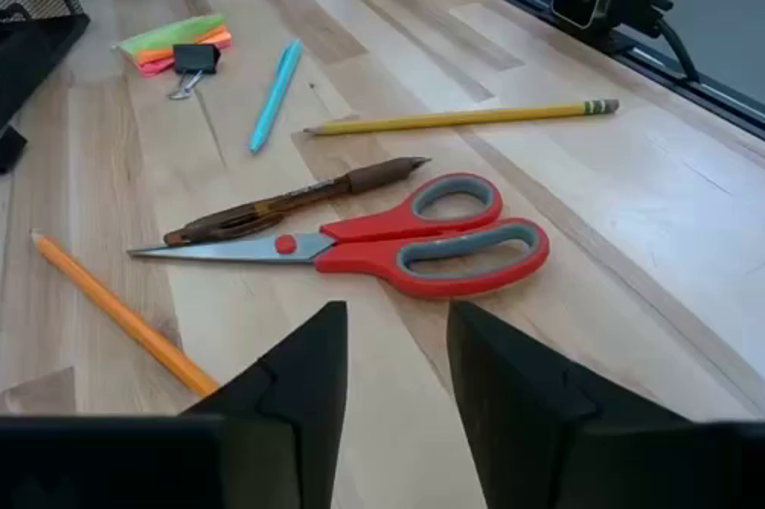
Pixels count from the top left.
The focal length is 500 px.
Sweeping a vertical line from the image's left edge toward its right, would it reach the pencil at pixel x=191, y=374 before the scissors at pixel x=371, y=244?
[A] yes [B] no
[A] yes
Turn the photo upside down with a half-turn. Is the pencil at pixel x=191, y=374 then to the left or right of the scissors at pixel x=371, y=244?
[A] left [B] right
[B] right
